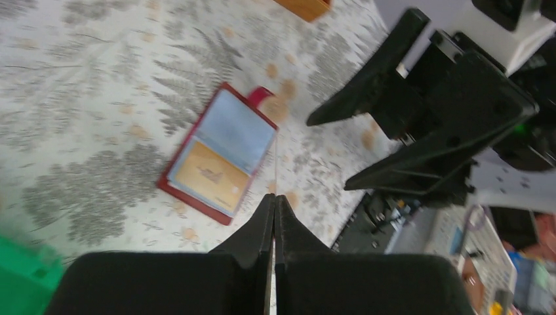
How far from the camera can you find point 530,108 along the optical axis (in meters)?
0.17

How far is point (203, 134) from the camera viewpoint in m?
0.34

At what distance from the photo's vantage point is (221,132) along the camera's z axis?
35.7cm

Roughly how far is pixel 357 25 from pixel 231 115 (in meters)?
0.36

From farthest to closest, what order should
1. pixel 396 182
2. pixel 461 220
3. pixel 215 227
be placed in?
1. pixel 461 220
2. pixel 215 227
3. pixel 396 182

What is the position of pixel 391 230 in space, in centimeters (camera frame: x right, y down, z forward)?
(22.5, 14.1, 56.6)

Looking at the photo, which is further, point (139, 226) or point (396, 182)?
point (139, 226)

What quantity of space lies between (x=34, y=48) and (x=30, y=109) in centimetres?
5.8

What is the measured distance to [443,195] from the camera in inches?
18.03

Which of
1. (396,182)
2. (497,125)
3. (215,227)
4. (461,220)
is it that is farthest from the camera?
(461,220)

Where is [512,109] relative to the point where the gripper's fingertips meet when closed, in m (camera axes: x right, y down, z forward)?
(0.146, -0.050, 0.023)

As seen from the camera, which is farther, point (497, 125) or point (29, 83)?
point (29, 83)

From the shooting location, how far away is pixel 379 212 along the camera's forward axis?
1.760 ft

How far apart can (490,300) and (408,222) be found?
14.73 inches

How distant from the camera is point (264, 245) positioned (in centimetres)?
7.8

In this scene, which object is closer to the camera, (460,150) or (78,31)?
(460,150)

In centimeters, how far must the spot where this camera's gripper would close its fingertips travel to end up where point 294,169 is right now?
28.8

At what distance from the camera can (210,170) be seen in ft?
1.13

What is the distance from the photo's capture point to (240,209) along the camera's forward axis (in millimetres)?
379

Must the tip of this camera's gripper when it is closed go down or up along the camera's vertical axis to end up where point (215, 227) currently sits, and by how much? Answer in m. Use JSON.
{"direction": "down", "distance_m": 0.066}

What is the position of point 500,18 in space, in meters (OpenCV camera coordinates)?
(0.148, -0.095, 0.187)

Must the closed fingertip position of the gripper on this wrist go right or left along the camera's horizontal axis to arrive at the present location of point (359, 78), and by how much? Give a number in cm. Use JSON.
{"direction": "right", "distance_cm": 7.0}

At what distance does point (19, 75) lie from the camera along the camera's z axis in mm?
255

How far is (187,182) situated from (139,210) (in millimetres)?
59

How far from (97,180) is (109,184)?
1.1 centimetres

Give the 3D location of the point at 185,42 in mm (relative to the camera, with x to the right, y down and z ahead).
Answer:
(-117, -147, 348)

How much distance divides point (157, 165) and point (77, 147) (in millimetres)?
76
